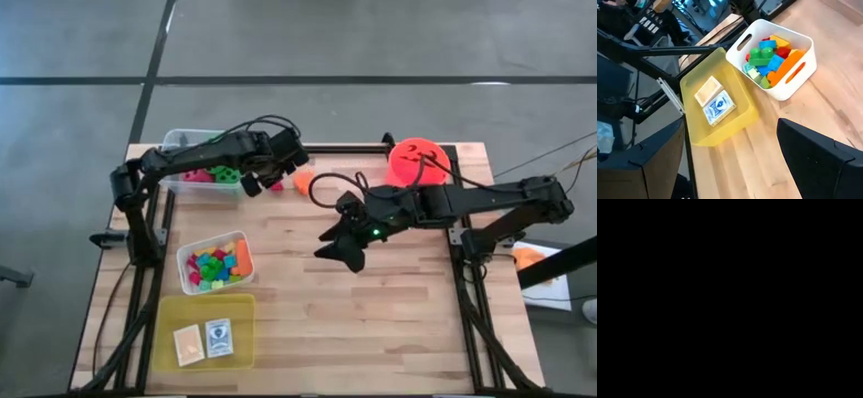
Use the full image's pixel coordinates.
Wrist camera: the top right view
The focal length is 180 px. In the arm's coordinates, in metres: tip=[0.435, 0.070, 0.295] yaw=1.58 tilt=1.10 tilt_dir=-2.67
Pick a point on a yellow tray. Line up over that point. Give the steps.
Yellow tray: pixel (743, 118)
Spot straight below the gripper: (839, 182)
Gap right in the image ≈ -0.142 m
Gap up in the image ≈ 0.140 m
Image right, in the arm's axes = (cos(yaw), sin(yaw)) = (cos(1.58), sin(1.58)) = (-0.009, 1.000)
Image up, in the arm's axes = (-sin(yaw), cos(yaw)) = (-1.000, -0.009)
Move = gap right × image right + gap up × image up = -0.142 × (-0.009, 1.000) + 0.140 × (-1.000, -0.009) = (-0.139, -0.143) m
New position = tip + move = (0.435, 0.070) + (-0.139, -0.143) = (0.296, -0.073) m
Distance to move = √((-0.139)² + (-0.143)²) = 0.199 m
Already lined up (within 0.02 m)? 0.199 ≥ 0.02, so no
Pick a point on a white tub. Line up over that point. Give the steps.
White tub: pixel (793, 72)
Spot straight below the gripper: (839, 182)
Gap right in the image ≈ -0.008 m
Gap up in the image ≈ 0.197 m
Image right, in the arm's axes = (cos(yaw), sin(yaw)) = (cos(1.58), sin(1.58)) = (-0.009, 1.000)
Image up, in the arm's axes = (-sin(yaw), cos(yaw)) = (-1.000, -0.009)
Move = gap right × image right + gap up × image up = -0.008 × (-0.009, 1.000) + 0.197 × (-1.000, -0.009) = (-0.197, -0.010) m
New position = tip + move = (0.435, 0.070) + (-0.197, -0.010) = (0.238, 0.060) m
Distance to move = √((-0.197)² + (-0.010)²) = 0.197 m
Already lined up (within 0.02 m)? 0.197 ≥ 0.02, so no
